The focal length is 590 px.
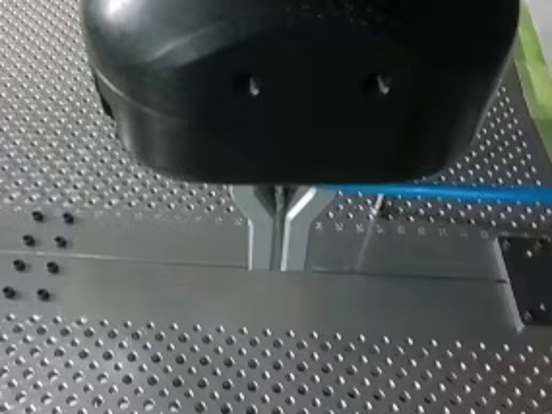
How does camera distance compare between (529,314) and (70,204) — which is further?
(70,204)

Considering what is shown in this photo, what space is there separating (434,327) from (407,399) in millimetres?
74

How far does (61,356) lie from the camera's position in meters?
0.47

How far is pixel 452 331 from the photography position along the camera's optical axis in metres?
0.51

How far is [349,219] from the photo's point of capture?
59.1cm

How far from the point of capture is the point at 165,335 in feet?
1.60

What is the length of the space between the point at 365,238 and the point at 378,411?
173 millimetres

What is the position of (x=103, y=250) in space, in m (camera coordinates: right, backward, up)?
(-0.162, -0.542, -0.041)

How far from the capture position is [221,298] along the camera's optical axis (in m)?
0.52

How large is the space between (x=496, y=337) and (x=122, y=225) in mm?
353

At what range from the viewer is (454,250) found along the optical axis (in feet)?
1.88

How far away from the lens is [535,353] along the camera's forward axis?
1.663ft

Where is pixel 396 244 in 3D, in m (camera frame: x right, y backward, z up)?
(0.115, -0.573, -0.036)

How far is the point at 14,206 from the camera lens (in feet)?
1.87

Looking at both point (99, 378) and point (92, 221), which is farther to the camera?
point (92, 221)

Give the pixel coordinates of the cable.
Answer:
(477, 192)

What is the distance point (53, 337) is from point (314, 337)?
0.725ft

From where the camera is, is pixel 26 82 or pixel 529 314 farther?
pixel 26 82
